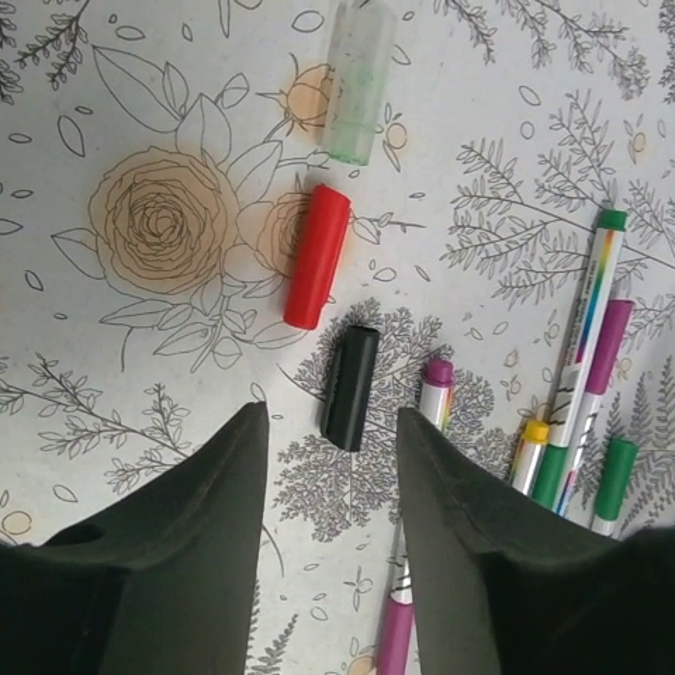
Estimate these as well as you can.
Question: Report the point-to-point distance between the red cap near (315,281) and the black cap near (350,387). No need to be exact. Don't use digits.
Answer: Four centimetres.

Question: how long the black cap near (350,387) in real life
No need to be exact. Don't use digits.
Answer: Four centimetres.

Question: The red cap near (315,281) — depth? No need to be exact. Don't use digits.
Answer: Eighteen centimetres.

Question: Depth reading at the pale greenish cap near (357,83)? No need to be exact. Don't use digits.
Answer: Seventeen centimetres.

Question: Looking at this photo, what's the depth of the black cap near (350,387)? No need to be exact. Don't use digits.
Answer: Twenty centimetres.

Question: 4 centimetres wide hole, the black cap near (350,387) pass or not
Answer: Yes.

